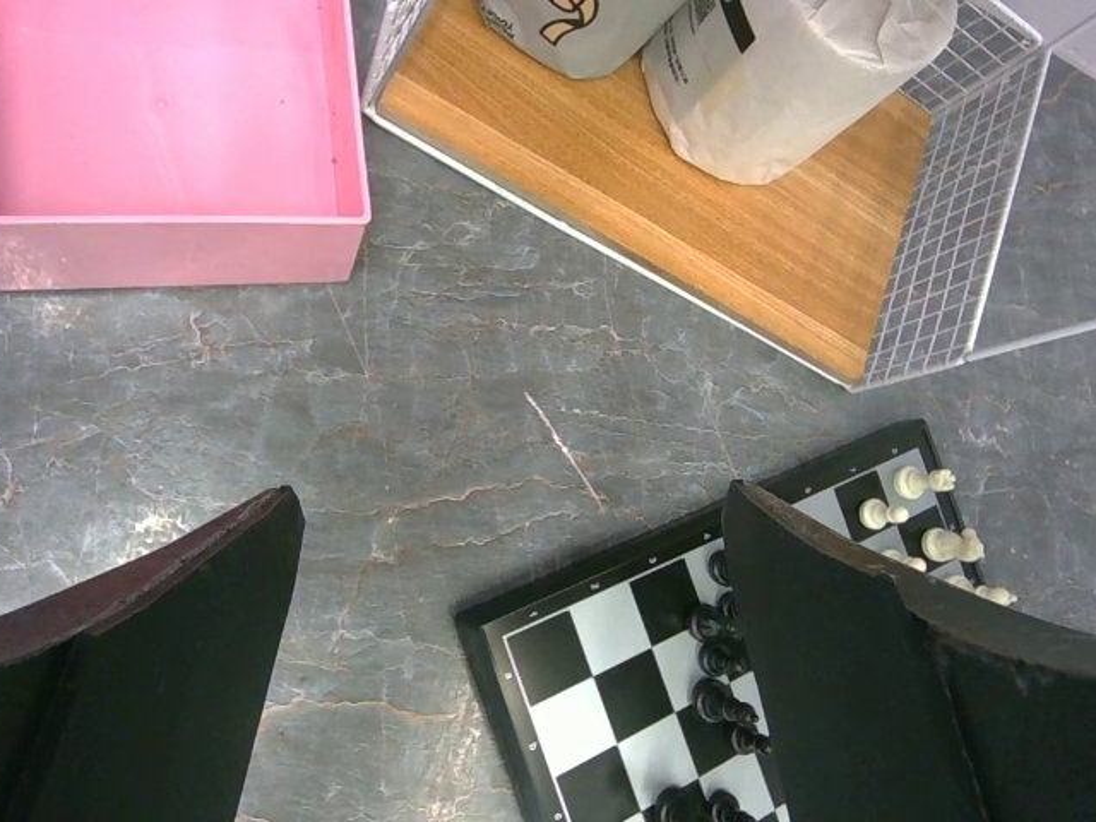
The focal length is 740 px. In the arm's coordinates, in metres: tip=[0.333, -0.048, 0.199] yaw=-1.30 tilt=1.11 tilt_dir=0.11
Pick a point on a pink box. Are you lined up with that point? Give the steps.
Pink box: at (117, 137)
Where the gripper would land, going straight down: (378, 536)
Offset right in the picture ≈ -0.119 m
Offset up in the picture ≈ 0.166 m
Picture right, in the arm's axes = (cos(yaw), sin(yaw)) = (cos(-1.30), sin(-1.30)) = (0.267, -0.964)
Picture up, in the arm's axes = (-sin(yaw), cos(yaw)) = (0.964, 0.267)
Move = offset right · picture right + offset up · picture up = -0.119 · (0.267, -0.964) + 0.166 · (0.964, 0.267) = (0.128, 0.159) m
New position = tip + move = (0.333, -0.048) + (0.128, 0.159) = (0.461, 0.111) m
Length of the move = √(0.128² + 0.159²) = 0.204 m
Lined up (within 0.02 m)? 0.204 ≥ 0.02, so no
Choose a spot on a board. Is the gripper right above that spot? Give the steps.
Board: at (581, 646)
Where the gripper would land, going straight down: (378, 536)
Offset right in the picture ≈ 0.089 m
Offset up in the picture ≈ -0.047 m
Picture right, in the arm's axes = (cos(yaw), sin(yaw)) = (cos(-1.30), sin(-1.30)) = (0.267, -0.964)
Picture up, in the arm's axes = (-sin(yaw), cos(yaw)) = (0.964, 0.267)
Move = offset right · picture right + offset up · picture up = 0.089 · (0.267, -0.964) + (-0.047) · (0.964, 0.267) = (-0.022, -0.098) m
New position = tip + move = (0.333, -0.048) + (-0.022, -0.098) = (0.311, -0.146) m
Length of the move = √((-0.022)² + (-0.098)²) = 0.100 m
Lined up (within 0.02 m)? 0.100 ≥ 0.02, so no
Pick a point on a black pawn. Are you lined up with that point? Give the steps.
Black pawn: at (723, 660)
Where the gripper would land, going straight down: (378, 536)
Offset right in the picture ≈ 0.157 m
Offset up in the picture ≈ -0.055 m
Picture right, in the arm's axes = (cos(yaw), sin(yaw)) = (cos(-1.30), sin(-1.30)) = (0.267, -0.964)
Picture up, in the arm's axes = (-sin(yaw), cos(yaw)) = (0.964, 0.267)
Move = offset right · picture right + offset up · picture up = 0.157 · (0.267, -0.964) + (-0.055) · (0.964, 0.267) = (-0.011, -0.166) m
New position = tip + move = (0.333, -0.048) + (-0.011, -0.166) = (0.322, -0.214) m
Length of the move = √((-0.011)² + (-0.166)²) = 0.166 m
Lined up (within 0.02 m)? 0.166 ≥ 0.02, so no
